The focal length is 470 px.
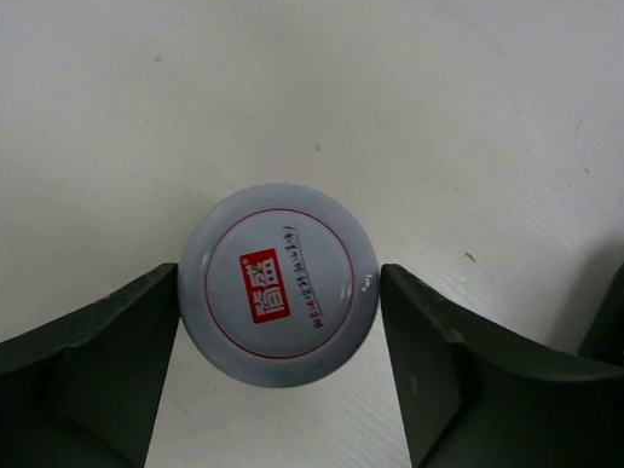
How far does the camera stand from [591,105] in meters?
0.264

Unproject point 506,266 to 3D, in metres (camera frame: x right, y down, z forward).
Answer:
(0.100, 0.017, 0.246)

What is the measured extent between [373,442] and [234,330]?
0.127 metres

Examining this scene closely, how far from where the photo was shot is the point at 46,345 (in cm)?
8.2

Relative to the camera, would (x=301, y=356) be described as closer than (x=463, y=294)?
Yes

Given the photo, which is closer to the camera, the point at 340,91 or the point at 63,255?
the point at 63,255

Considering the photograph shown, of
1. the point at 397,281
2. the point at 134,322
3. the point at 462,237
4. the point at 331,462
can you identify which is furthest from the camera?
the point at 462,237

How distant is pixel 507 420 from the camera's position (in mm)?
62

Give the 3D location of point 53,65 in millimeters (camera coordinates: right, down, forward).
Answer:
(-137, -89, 242)

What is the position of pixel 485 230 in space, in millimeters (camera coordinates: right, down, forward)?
(90, -2, 247)

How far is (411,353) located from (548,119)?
0.204m

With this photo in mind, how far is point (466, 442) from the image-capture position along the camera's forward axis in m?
0.078

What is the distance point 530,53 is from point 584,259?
11.7cm

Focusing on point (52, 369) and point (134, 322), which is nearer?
point (52, 369)

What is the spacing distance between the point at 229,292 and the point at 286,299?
0.017 metres

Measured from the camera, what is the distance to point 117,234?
23.1 cm

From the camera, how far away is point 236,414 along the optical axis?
22.3 centimetres

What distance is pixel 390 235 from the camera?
243 mm

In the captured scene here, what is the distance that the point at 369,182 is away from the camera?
246 mm

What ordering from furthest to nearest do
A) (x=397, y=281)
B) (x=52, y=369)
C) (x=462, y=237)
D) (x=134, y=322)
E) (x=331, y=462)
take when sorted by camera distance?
(x=462, y=237) → (x=331, y=462) → (x=397, y=281) → (x=134, y=322) → (x=52, y=369)

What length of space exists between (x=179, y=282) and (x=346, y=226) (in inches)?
2.07

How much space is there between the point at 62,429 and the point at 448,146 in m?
0.225

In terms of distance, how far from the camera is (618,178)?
25.8 cm
